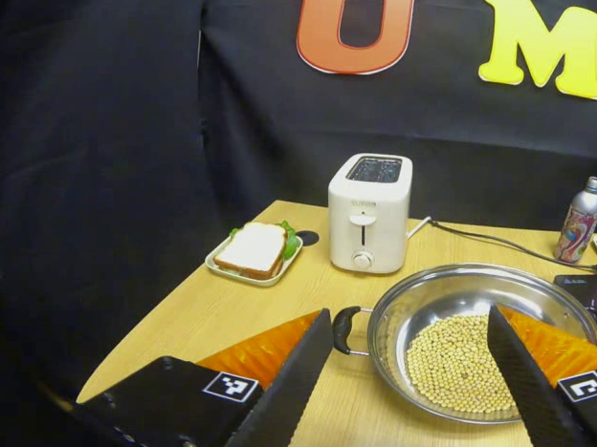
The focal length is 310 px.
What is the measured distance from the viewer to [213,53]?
67.0cm

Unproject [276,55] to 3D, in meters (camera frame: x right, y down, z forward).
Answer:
(-0.087, -0.440, 0.639)

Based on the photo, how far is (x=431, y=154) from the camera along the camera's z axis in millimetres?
634

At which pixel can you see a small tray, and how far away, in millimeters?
(262, 283), 455 millimeters

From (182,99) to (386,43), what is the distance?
0.516 metres

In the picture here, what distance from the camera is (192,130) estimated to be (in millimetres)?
729

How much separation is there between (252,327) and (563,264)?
536 mm

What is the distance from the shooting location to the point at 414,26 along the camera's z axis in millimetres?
512

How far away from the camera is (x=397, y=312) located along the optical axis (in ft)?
1.125

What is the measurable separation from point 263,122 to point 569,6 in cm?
84.0

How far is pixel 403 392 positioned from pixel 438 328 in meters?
0.137

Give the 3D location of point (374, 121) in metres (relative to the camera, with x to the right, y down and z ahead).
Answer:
(0.163, -0.263, 0.645)

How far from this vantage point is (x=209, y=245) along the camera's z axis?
0.851 meters

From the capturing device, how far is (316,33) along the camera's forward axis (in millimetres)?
592

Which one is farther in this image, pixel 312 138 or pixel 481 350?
pixel 312 138

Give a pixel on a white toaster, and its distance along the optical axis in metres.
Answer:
(369, 211), 0.412 metres

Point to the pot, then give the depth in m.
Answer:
(476, 337), 0.308 m

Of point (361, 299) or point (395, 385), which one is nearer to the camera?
point (395, 385)

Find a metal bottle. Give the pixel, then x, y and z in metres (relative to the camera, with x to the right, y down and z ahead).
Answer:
[580,221], at (0.456, 0.012, 0.348)

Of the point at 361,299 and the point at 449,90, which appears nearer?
the point at 361,299

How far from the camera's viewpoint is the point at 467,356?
287 mm
